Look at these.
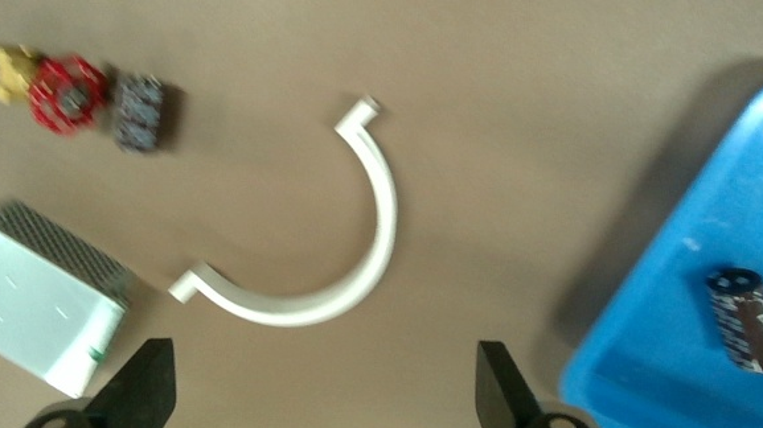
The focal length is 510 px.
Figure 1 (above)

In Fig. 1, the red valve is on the left.
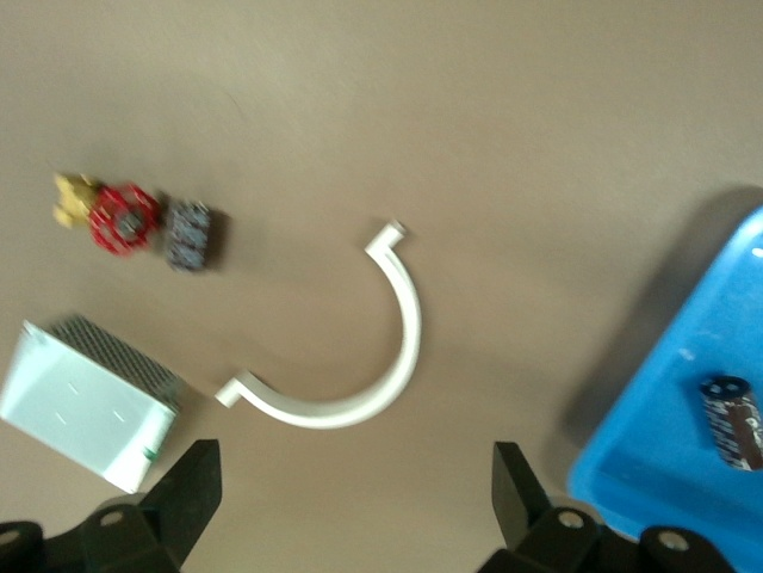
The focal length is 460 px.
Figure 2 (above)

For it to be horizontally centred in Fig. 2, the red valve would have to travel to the right.
